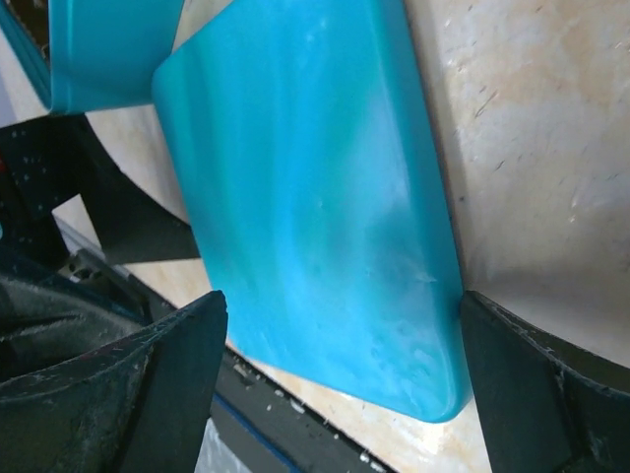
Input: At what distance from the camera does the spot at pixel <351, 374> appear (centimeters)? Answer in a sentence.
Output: The z-distance from the camera to the spot at pixel <351, 374> is 19.4cm.
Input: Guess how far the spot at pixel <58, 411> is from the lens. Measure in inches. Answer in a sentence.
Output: In camera coordinates, the spot at pixel <58, 411> has a depth of 2.6in.
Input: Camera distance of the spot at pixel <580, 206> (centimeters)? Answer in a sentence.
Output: The distance between the lens and the spot at pixel <580, 206> is 11.3cm.
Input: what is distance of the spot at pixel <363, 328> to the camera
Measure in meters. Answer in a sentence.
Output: In this image, the depth of the spot at pixel <363, 328> is roughly 0.175m.
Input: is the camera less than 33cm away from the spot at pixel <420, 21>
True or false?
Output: True
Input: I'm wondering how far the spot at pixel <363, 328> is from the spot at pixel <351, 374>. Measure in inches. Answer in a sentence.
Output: A string stretched from the spot at pixel <351, 374> to the spot at pixel <363, 328> would measure 1.2in.
